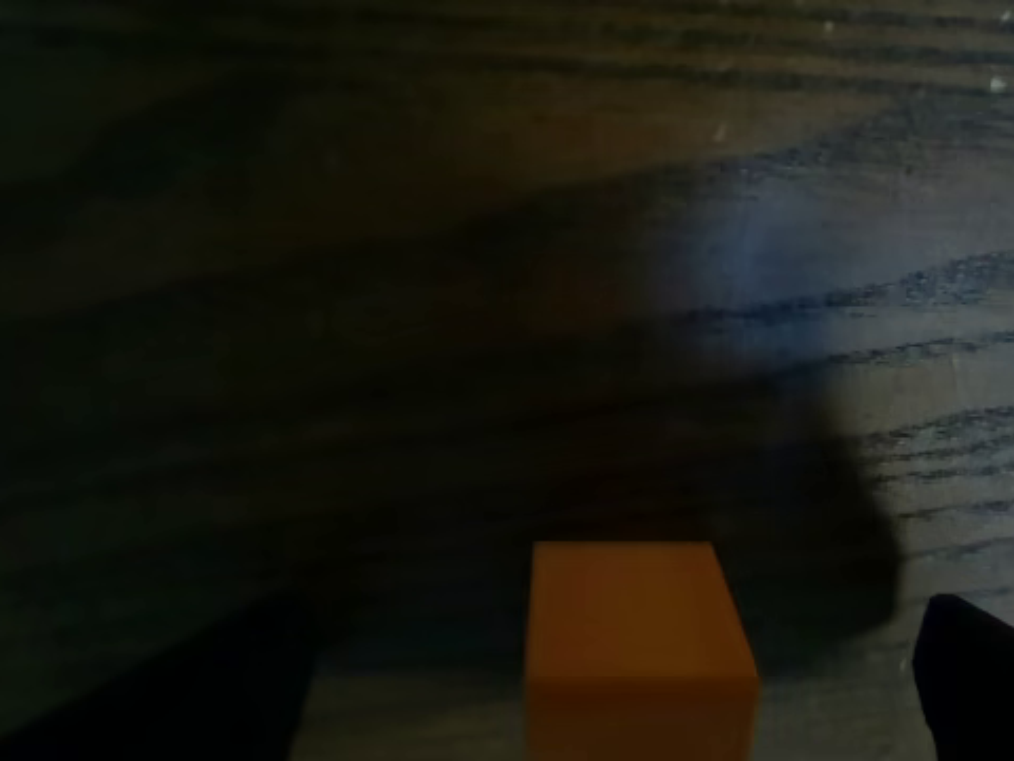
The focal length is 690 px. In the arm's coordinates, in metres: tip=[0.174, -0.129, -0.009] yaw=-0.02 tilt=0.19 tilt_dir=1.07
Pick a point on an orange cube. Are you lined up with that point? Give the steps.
Orange cube: at (641, 647)
Where the gripper would land: (607, 635)
Gap right in the image ≈ 0.003 m
Gap up in the image ≈ 0.011 m
Image right, in the arm's axes = (cos(yaw), sin(yaw)) = (cos(-0.02), sin(-0.02)) = (1.000, -0.020)
Image up, in the arm's axes = (-sin(yaw), cos(yaw)) = (0.020, 1.000)
Move = gap right × image right + gap up × image up = 0.003 × (1.000, -0.020) + 0.011 × (0.020, 1.000) = (0.003, 0.011) m
Goal = tip + move = (0.174, -0.129) + (0.003, 0.011) = (0.177, -0.118) m
Distance to move = √(0.003² + 0.011²) = 0.011 m
Lined up (within 0.02 m)? 0.011 < 0.02, so yes
